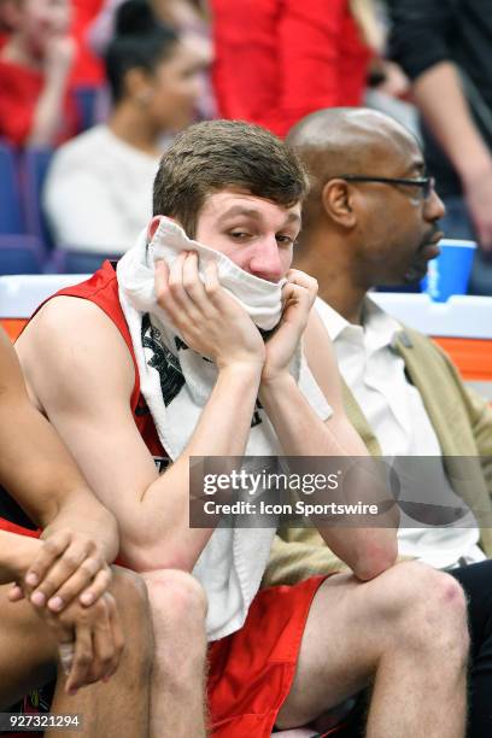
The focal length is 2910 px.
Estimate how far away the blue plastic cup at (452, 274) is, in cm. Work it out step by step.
Edges: (454, 239), (441, 302)
True size ≈ 17.4 cm
Apparent size = √((454 - 441)² + (302 - 239)²) = 64 px
Distance from the camera = focal length × true size / apparent size = 2910 × 17.4 / 64 = 791.2 cm
